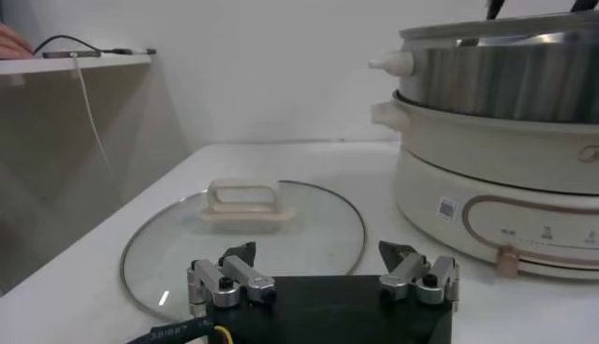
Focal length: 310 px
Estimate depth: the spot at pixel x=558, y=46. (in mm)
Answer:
Roughly 209 millimeters
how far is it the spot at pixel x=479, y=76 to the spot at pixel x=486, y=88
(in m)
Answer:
Roughly 0.011 meters
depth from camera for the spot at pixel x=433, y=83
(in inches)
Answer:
Roughly 11.3 inches
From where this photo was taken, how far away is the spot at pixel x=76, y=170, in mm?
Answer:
Roughly 820 millimeters
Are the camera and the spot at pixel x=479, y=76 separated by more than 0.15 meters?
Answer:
Yes
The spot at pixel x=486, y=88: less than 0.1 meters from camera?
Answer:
No
